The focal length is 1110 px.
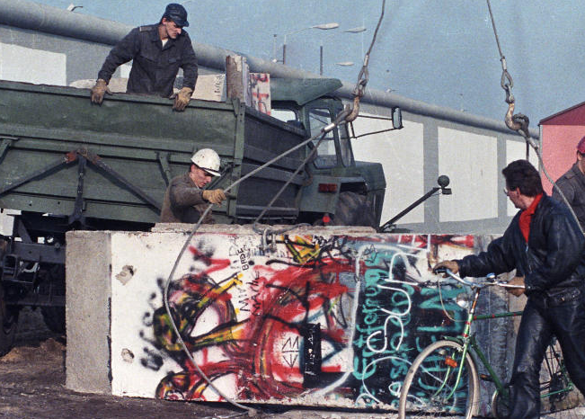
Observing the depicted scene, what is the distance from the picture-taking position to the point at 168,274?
337 inches

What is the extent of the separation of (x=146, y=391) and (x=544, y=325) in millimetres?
3300

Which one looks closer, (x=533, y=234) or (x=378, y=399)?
(x=533, y=234)

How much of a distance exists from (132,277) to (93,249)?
387 millimetres

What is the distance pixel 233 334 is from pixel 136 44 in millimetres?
3363

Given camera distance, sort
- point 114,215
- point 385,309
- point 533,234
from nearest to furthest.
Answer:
point 533,234 → point 385,309 → point 114,215

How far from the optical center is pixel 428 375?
691 centimetres

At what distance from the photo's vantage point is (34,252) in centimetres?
981

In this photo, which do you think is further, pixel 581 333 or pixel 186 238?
pixel 186 238

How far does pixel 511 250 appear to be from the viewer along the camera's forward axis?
695 centimetres

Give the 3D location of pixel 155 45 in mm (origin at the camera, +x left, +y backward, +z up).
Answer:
(1288, -10507, 1539)

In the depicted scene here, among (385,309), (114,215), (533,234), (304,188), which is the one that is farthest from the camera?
(304,188)

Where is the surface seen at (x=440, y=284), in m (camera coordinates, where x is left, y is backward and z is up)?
(-1.07, -8.04, -0.54)

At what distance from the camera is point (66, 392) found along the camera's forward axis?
8.76 metres

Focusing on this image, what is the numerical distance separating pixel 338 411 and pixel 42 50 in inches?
490

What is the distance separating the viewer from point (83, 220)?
9.60 metres

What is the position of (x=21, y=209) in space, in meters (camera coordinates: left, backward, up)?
(2.35, -9.76, 0.00)

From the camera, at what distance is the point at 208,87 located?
11790mm

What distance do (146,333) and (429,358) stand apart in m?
2.65

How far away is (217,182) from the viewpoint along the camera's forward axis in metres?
9.30

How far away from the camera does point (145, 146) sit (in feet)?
31.0

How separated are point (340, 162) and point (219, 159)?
14.3 feet

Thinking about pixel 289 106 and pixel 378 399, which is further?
pixel 289 106
